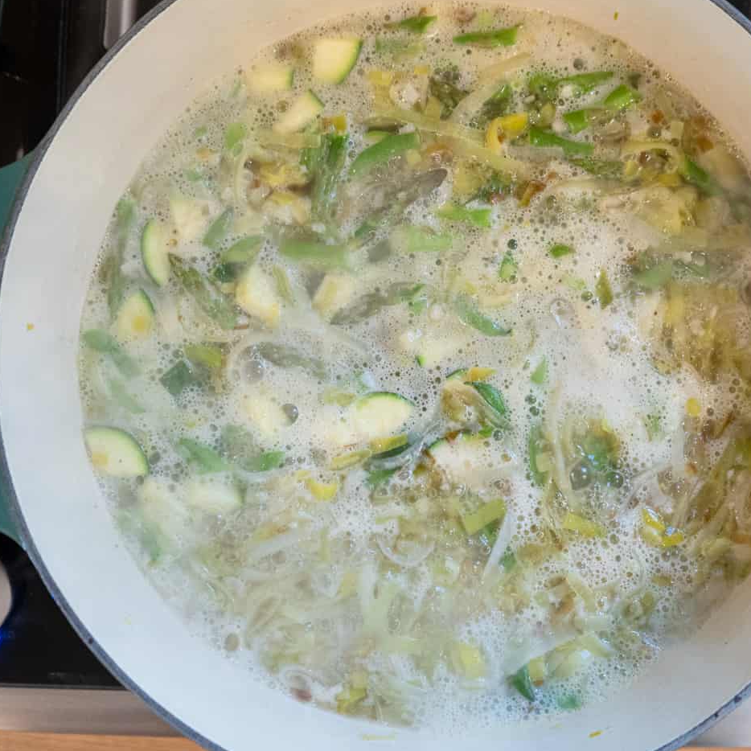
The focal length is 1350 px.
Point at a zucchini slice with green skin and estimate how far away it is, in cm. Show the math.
Location: (156, 252)
Endpoints: (152, 220), (160, 287)
Apparent span = √((160 - 152)² + (287 - 220)²) = 67 px
Real span ≈ 2.2 cm
Distance from the camera = focal length · real span / apparent span = 1350 · 2.2 / 67 = 44.3 cm
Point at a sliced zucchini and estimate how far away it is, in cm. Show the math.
Location: (467, 459)
Endpoints: (427, 449), (507, 468)
Apparent span = √((507 - 427)² + (468 - 449)²) = 82 px
Real span ≈ 2.7 cm
Distance from the camera = focal length · real span / apparent span = 1350 · 2.7 / 82 = 44.5 cm
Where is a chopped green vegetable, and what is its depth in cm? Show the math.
Location: (377, 302)
Endpoints: (331, 322), (421, 284)
Apparent span = √((421 - 331)² + (322 - 284)²) = 98 px
Real span ≈ 3.2 cm
Distance from the camera = focal length · real span / apparent span = 1350 · 3.2 / 98 = 44.1 cm
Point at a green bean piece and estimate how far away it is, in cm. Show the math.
Location: (204, 294)
Endpoints: (168, 255), (235, 326)
Apparent span = √((235 - 168)² + (326 - 255)²) = 98 px
Real span ≈ 3.2 cm
Distance from the camera = focal length · real span / apparent span = 1350 · 3.2 / 98 = 44.1 cm
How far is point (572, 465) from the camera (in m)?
0.442
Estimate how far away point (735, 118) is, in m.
0.428
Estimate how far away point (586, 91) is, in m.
0.443
